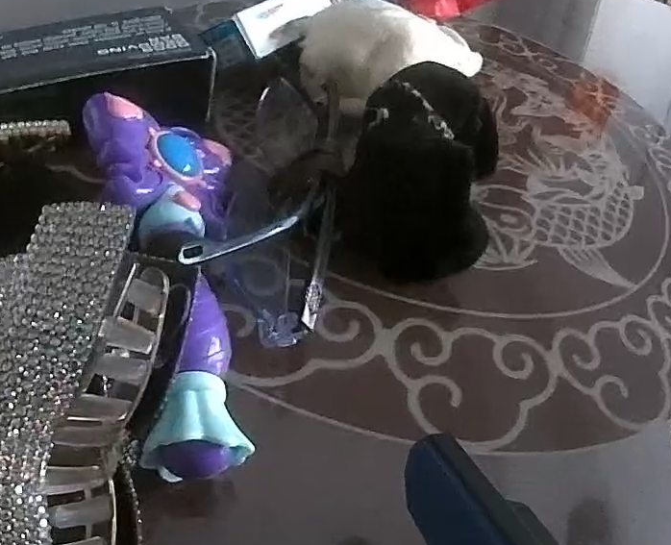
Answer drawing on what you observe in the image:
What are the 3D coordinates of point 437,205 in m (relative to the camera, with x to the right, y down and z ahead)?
(0.033, -0.020, 0.183)

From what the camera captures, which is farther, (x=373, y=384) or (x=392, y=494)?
(x=373, y=384)

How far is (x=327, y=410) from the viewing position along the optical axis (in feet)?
0.52

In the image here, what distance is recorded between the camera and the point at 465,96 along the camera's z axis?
0.710 feet

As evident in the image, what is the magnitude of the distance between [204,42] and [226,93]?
1.54 inches

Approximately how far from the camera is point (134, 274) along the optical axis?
11.3 cm

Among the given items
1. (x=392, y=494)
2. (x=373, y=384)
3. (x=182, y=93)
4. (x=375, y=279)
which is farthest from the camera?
(x=182, y=93)

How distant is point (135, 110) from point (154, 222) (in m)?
0.05

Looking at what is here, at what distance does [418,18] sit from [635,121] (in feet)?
0.55

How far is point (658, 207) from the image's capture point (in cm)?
26.6

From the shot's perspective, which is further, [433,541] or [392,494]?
[392,494]

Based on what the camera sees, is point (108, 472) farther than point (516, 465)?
No

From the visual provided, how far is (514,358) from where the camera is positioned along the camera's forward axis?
182mm

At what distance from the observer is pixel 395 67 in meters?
0.24

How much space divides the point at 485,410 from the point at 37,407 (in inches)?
4.80

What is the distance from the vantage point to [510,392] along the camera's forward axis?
6.80 inches

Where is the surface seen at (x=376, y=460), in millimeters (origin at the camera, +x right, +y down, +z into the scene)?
(12, 48, 149)

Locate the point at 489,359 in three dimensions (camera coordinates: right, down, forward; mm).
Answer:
(49, 26, 180)

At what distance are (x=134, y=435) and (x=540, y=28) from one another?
425 mm

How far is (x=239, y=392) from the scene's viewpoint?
15.5cm

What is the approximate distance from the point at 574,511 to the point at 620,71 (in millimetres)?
352

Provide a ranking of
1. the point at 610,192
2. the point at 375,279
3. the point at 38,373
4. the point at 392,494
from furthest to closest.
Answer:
the point at 610,192 → the point at 375,279 → the point at 392,494 → the point at 38,373

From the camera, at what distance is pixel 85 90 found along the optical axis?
200 millimetres
